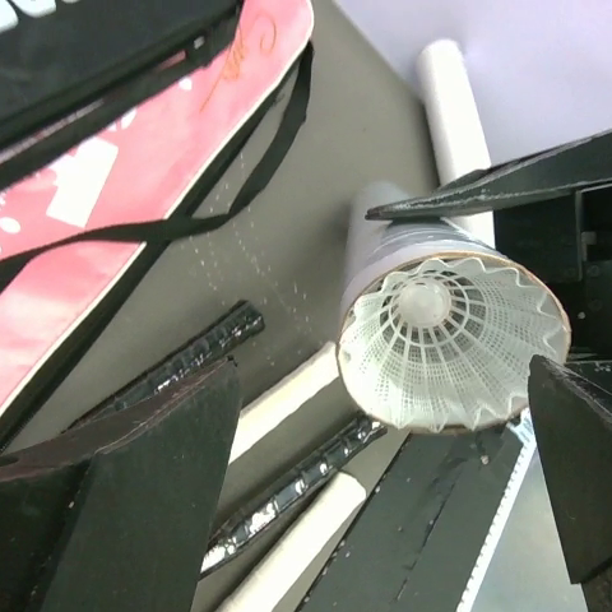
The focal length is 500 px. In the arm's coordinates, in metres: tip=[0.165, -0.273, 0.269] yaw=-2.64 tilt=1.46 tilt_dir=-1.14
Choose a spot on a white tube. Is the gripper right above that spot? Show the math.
White tube: pixel (268, 583)
Spot straight below the gripper: (370, 379)
Error right in the picture ≈ 0.061 m, after correcting for the viewing angle (in raw pixels, the point is left of the landing spot)
Error up in the picture ≈ -0.043 m
Picture right, in the arm's axes = (cos(yaw), sin(yaw)) = (cos(-2.64), sin(-2.64)) = (-0.877, -0.481)
Picture up, in the arm's axes = (-sin(yaw), cos(yaw)) = (0.481, -0.877)
Move = error right * picture right + error up * picture up = 0.061 * (-0.877, -0.481) + (-0.043) * (0.481, -0.877) = (-0.074, 0.008) m
Goal = tip + move = (0.165, -0.273) + (-0.074, 0.008) = (0.091, -0.265) m
Length of the move = sqrt((-0.074)^2 + 0.008^2) = 0.074 m
Lined up (within 0.02 m)? 0.074 >= 0.02, so no
